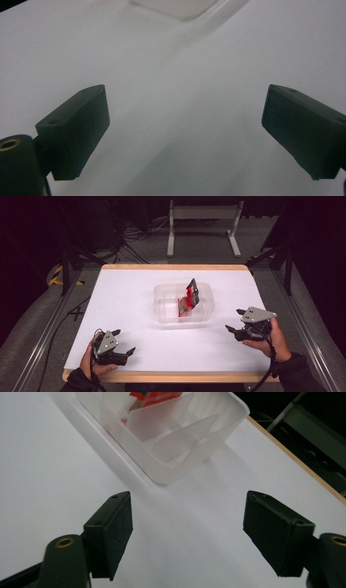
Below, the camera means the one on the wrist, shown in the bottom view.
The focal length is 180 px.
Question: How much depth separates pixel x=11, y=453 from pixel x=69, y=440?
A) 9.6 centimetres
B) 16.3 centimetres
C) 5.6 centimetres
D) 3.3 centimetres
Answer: D) 3.3 centimetres

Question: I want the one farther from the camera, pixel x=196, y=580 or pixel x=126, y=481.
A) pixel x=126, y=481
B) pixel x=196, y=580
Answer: A) pixel x=126, y=481

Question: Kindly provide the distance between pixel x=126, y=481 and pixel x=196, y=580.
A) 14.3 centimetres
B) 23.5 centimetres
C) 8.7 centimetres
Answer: A) 14.3 centimetres

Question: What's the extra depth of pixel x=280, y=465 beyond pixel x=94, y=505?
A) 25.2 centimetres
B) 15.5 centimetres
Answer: B) 15.5 centimetres

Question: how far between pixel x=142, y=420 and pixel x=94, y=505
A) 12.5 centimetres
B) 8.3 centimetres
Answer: A) 12.5 centimetres

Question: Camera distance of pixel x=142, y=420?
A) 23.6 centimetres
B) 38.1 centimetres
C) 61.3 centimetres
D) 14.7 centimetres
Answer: A) 23.6 centimetres

